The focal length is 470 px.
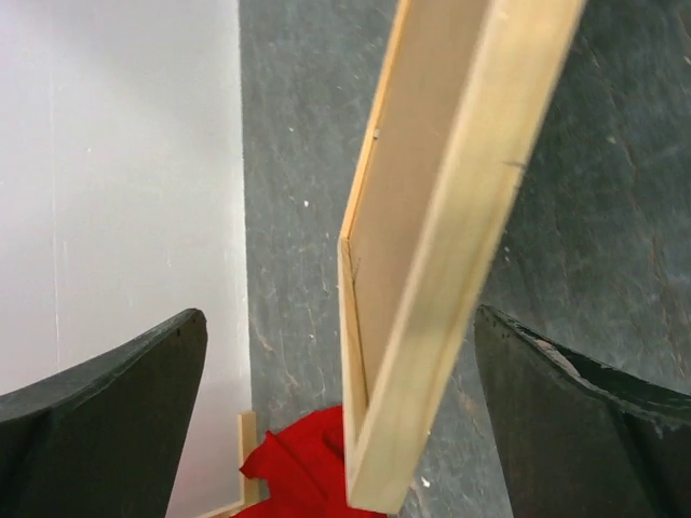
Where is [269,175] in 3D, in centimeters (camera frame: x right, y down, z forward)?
(-10.1, -11.1, 61.9)

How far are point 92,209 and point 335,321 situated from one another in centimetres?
33.2

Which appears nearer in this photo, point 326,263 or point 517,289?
point 517,289

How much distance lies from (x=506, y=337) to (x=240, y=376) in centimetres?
61.3

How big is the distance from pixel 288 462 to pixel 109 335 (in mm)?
274

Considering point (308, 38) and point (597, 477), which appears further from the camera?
point (308, 38)

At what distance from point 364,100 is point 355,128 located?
30 millimetres

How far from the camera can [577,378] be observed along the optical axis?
3.50 inches

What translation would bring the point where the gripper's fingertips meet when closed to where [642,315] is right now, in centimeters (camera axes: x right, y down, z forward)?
(19.0, 1.7, 14.3)

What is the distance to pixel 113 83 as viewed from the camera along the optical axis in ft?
1.951

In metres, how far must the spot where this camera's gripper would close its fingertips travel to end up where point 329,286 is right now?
0.379

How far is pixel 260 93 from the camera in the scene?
2.070ft

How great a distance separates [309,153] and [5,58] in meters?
0.358

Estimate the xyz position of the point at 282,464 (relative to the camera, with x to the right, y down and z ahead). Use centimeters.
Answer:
(-8.0, 26.0, 58.8)

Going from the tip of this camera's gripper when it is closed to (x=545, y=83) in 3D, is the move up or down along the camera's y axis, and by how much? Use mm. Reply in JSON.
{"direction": "up", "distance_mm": 65}

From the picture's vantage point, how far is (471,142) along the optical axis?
12.8cm

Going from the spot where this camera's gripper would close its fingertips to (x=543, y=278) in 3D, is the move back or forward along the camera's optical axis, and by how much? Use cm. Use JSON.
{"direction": "forward", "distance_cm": 19.1}

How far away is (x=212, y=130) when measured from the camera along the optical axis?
2.212 ft

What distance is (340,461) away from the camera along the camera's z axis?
1.563 feet

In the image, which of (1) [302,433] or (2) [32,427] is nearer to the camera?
(2) [32,427]

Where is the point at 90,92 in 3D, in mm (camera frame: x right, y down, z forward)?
(-318, -208, 578)

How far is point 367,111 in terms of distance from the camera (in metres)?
0.473

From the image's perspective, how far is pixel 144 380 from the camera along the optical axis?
0.338 feet

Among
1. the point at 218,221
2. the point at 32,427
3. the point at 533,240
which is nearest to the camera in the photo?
the point at 32,427

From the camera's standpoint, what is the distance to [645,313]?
0.290 meters

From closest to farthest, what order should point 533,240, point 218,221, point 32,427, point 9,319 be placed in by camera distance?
point 32,427
point 533,240
point 9,319
point 218,221

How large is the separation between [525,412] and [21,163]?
0.608 meters
